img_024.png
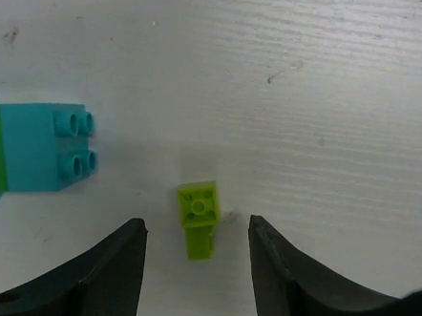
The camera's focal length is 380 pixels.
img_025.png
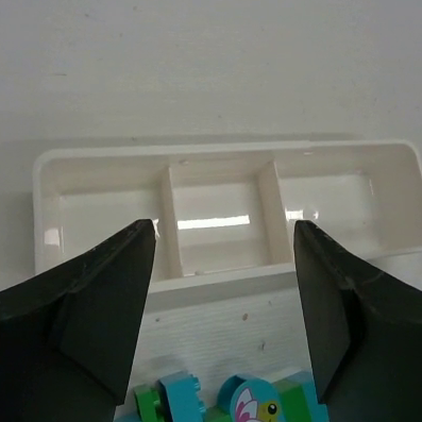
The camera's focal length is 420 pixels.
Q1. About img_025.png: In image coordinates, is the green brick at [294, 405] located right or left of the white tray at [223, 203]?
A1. right

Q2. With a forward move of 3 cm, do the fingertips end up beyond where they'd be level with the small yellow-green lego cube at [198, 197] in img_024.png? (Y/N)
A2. Y

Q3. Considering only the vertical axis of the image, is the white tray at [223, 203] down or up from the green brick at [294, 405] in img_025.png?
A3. up

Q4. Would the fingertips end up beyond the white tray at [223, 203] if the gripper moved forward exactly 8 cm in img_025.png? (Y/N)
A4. N

